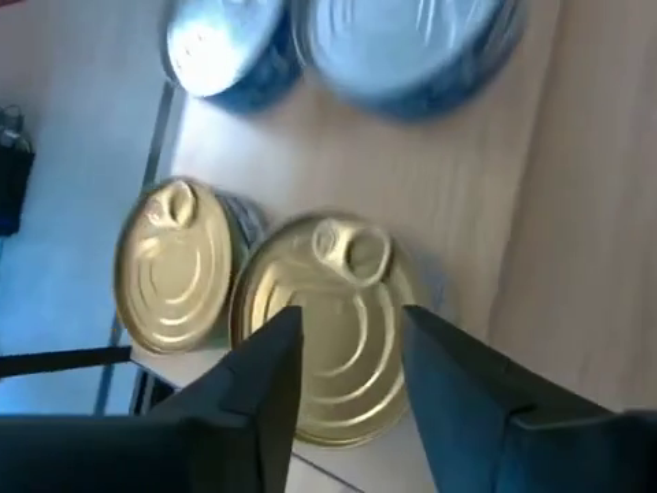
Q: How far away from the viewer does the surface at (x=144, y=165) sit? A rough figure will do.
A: about 176cm
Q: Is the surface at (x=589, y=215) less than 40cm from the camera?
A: yes
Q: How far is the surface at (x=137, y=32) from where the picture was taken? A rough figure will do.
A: about 190cm
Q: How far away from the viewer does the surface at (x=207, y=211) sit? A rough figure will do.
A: about 20cm
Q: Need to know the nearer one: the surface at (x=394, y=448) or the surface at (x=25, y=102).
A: the surface at (x=394, y=448)
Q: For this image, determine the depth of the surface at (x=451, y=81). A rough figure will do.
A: about 15cm
